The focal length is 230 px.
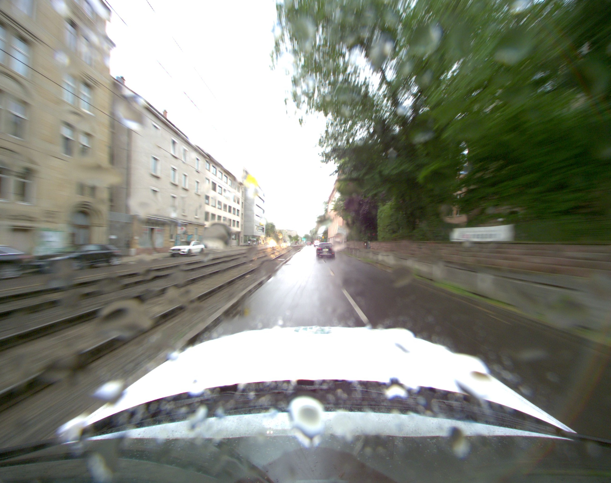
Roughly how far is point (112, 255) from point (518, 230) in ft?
69.3

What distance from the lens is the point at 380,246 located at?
2019 cm

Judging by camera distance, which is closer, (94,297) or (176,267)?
(94,297)

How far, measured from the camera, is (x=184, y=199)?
30.0 meters

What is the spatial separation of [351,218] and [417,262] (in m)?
25.1

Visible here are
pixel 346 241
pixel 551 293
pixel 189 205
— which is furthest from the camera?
pixel 346 241

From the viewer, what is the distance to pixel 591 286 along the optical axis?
3.49m

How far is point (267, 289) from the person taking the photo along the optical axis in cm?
730

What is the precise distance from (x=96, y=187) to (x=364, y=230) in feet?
85.0

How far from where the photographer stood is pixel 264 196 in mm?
78493

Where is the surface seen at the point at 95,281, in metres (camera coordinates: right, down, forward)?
(-7.36, 1.42, 7.84)

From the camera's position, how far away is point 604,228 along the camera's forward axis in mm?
5209

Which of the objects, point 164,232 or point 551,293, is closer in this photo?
point 551,293

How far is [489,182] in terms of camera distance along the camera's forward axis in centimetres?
950

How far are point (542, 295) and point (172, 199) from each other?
31.9 meters

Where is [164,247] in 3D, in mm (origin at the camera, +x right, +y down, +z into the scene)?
(-16430, 843, 25830)

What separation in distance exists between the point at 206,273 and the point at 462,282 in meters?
9.21

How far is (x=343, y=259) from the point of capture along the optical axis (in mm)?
18750

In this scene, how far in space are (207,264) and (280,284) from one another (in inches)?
287

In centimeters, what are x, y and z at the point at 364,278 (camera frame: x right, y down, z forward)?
(227, 156, 948)

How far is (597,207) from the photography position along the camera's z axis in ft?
20.7

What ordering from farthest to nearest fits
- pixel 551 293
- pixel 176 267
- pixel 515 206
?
pixel 176 267, pixel 515 206, pixel 551 293

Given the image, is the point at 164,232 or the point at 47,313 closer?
the point at 47,313
